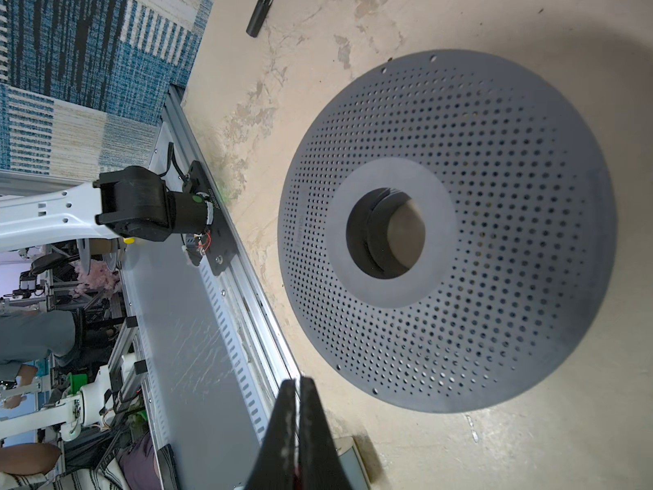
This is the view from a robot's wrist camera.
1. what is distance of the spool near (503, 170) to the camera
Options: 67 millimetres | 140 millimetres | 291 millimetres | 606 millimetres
140 millimetres
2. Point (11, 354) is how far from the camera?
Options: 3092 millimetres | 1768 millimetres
1768 millimetres
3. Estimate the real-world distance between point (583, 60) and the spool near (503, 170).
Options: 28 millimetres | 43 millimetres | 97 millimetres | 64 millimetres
97 millimetres
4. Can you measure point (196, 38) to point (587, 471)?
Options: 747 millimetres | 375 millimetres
747 millimetres
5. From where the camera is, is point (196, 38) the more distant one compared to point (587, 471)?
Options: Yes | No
Yes
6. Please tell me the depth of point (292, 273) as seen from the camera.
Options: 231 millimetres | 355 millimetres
231 millimetres
